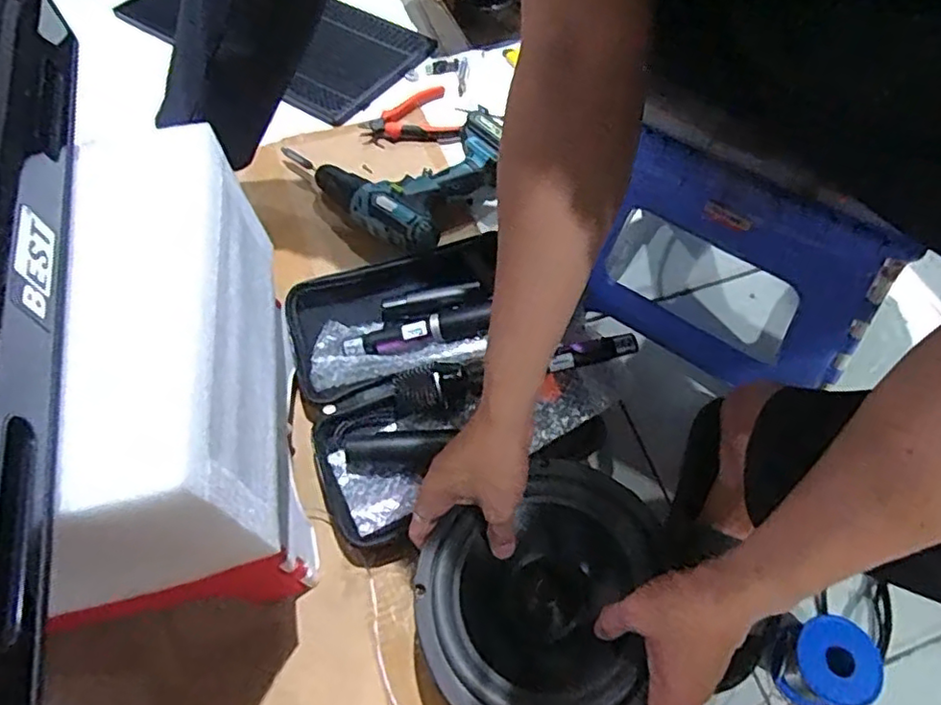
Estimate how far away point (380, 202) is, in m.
0.795
